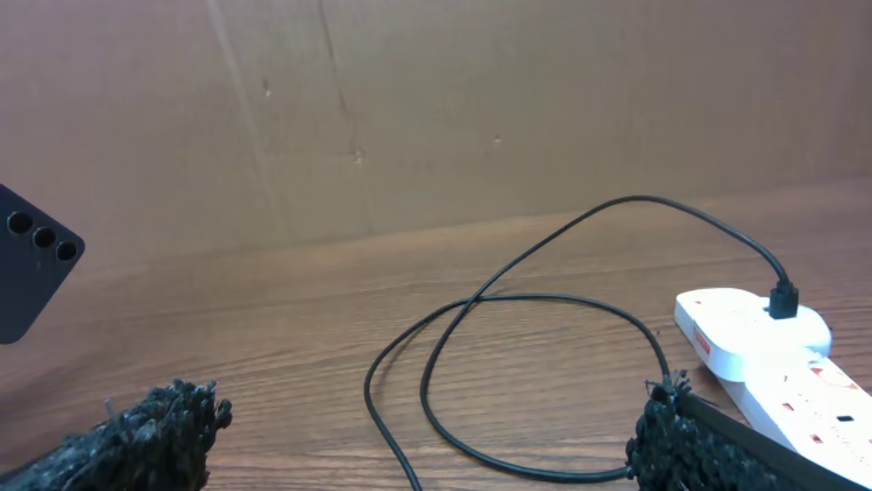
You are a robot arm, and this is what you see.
Would you be wrong to say the power strip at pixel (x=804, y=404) is in neither the centre nor the left of the picture?
A: yes
B: no

B

Should someone who says the power strip appears left of the gripper in the wrist camera view be corrected?
A: yes
B: no

A

If an object at the centre and the connector were listed from left to right, would the connector be listed before or after the centre object?
A: after
B: before

A

Suppose the picture is rotated 270 degrees counterclockwise. Is the connector then in the bottom or top half?
A: bottom
B: top

A

